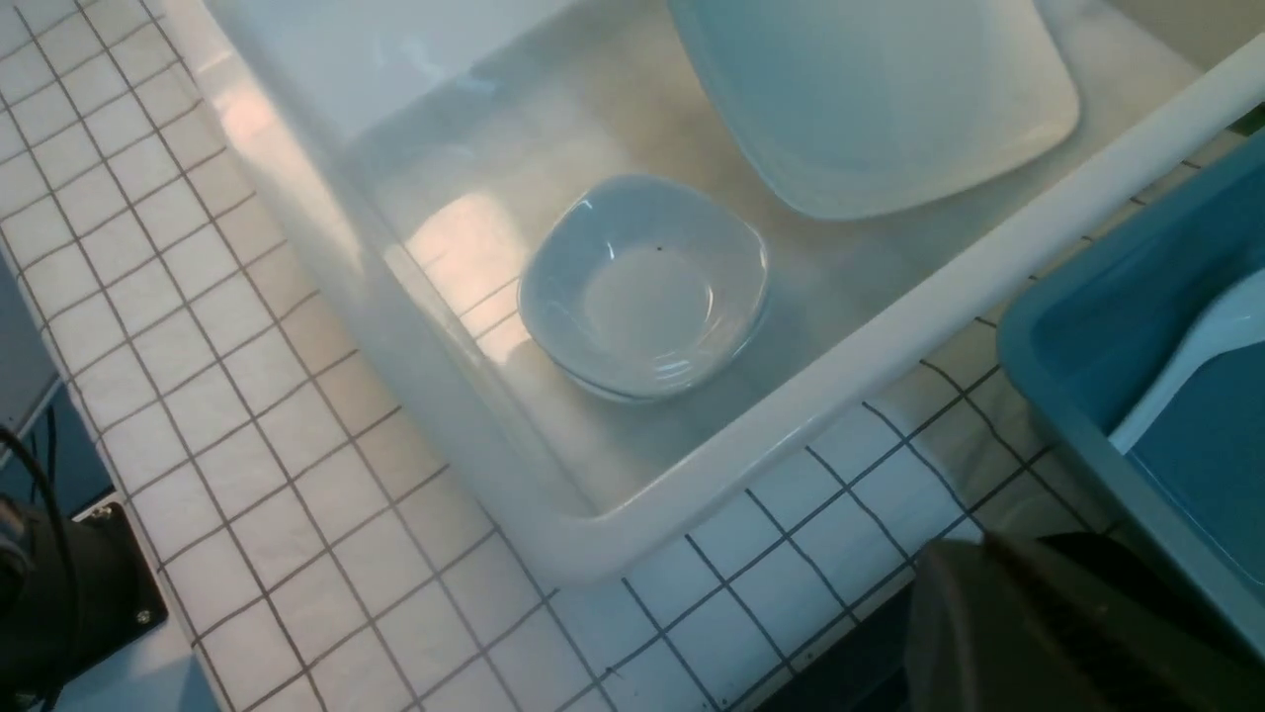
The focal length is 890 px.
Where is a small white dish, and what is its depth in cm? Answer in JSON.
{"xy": [643, 288], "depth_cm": 50.5}
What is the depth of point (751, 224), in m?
0.529
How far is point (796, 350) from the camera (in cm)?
49.4
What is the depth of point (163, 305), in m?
0.557
